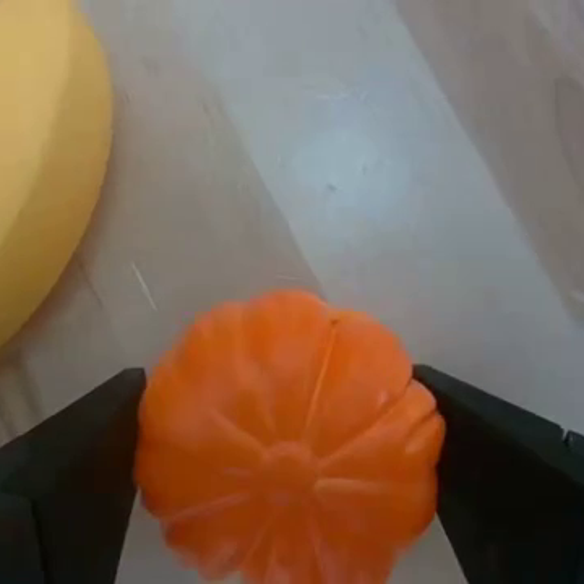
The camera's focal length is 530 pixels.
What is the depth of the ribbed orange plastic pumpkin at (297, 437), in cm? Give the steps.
Actual span ≈ 4.9 cm
Opposite edges: (142, 428), (440, 447)
Span in the image = √((440 − 142)² + (447 − 428)²) = 299 px
Distance = focal length × actual span ÷ span in the image = 530 × 4.9 ÷ 299 = 8.7 cm
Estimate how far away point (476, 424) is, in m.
0.08
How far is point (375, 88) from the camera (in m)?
0.12
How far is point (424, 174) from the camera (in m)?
0.11
